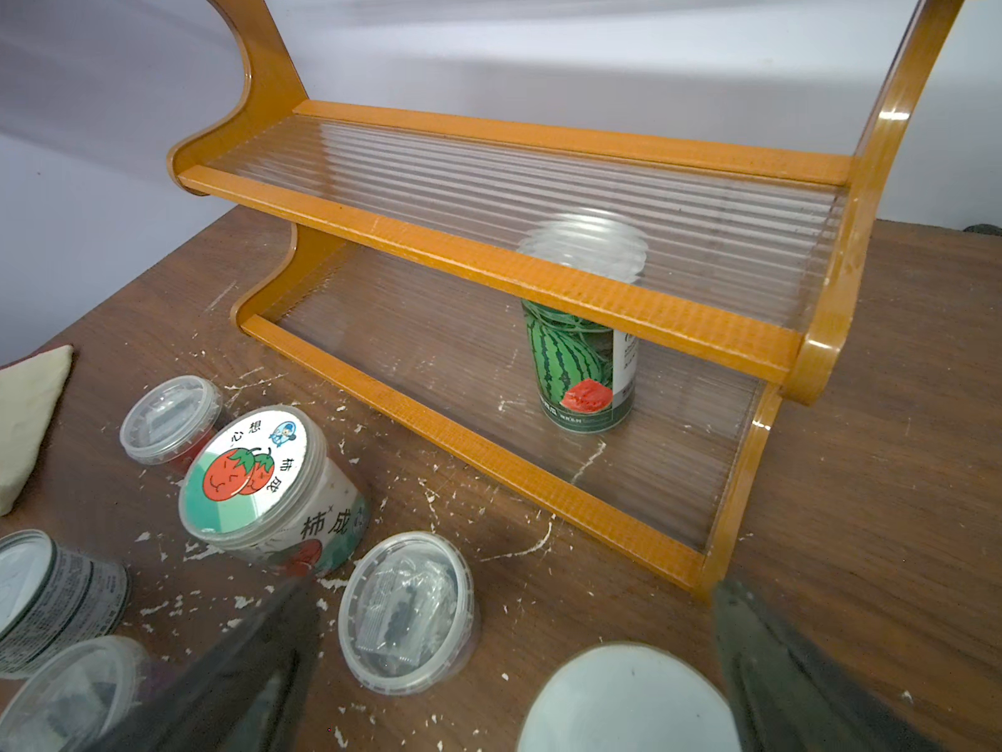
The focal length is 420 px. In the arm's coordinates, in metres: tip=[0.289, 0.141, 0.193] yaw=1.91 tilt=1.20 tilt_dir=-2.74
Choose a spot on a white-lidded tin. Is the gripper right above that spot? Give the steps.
White-lidded tin: pixel (627, 704)
Spot straight below the gripper: (547, 670)
Offset right in the picture ≈ 0.027 m
Offset up in the picture ≈ -0.010 m
Picture right, in the arm's axes = (cos(yaw), sin(yaw)) = (cos(1.91), sin(1.91)) = (-0.333, 0.943)
Picture up, in the arm's axes = (-sin(yaw), cos(yaw)) = (-0.943, -0.333)
Move = offset right * picture right + offset up * picture up = 0.027 * (-0.333, 0.943) + (-0.010) * (-0.943, -0.333) = (0.000, 0.029) m
New position = tip + move = (0.289, 0.141) + (0.000, 0.029) = (0.289, 0.170) m
Length of the move = sqrt(0.000^2 + 0.029^2) = 0.029 m
Lined up (within 0.02 m)? 0.029 >= 0.02, so no
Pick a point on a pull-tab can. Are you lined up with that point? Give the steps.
Pull-tab can: pixel (16, 605)
Spot straight below the gripper: (547, 670)
Offset right in the picture ≈ -0.317 m
Offset up in the picture ≈ 0.039 m
Picture right, in the arm's axes = (cos(yaw), sin(yaw)) = (cos(1.91), sin(1.91)) = (-0.333, 0.943)
Picture up, in the arm's axes = (-sin(yaw), cos(yaw)) = (-0.943, -0.333)
Move = offset right * picture right + offset up * picture up = -0.317 * (-0.333, 0.943) + 0.039 * (-0.943, -0.333) = (0.069, -0.312) m
New position = tip + move = (0.289, 0.141) + (0.069, -0.312) = (0.358, -0.171) m
Length of the move = sqrt(0.069^2 + (-0.312)^2) = 0.320 m
Lined up (within 0.02 m)? 0.320 >= 0.02, so no
